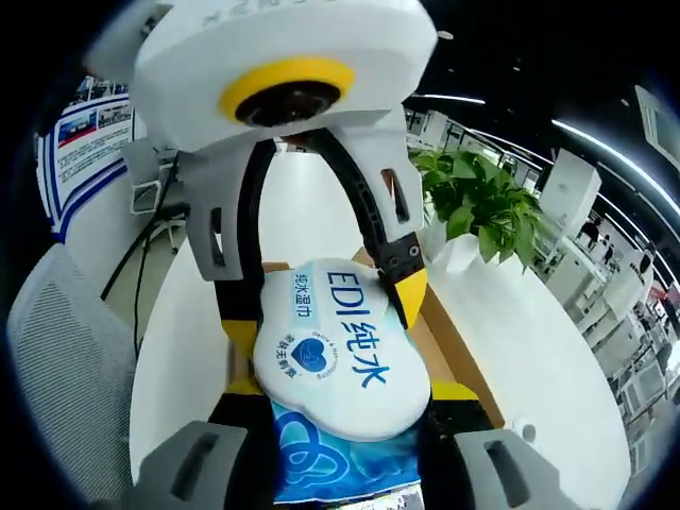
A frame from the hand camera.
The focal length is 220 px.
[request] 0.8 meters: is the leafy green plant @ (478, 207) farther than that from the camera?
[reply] No.
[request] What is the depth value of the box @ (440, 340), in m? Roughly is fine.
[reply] 0.33 meters.
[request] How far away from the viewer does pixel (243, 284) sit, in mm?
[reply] 96 millimeters.
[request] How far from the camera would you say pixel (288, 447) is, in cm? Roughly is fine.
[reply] 6 centimeters.
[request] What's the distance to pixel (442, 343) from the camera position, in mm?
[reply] 329 millimeters.
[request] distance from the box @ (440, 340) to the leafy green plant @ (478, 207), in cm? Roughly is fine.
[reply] 28 centimeters.
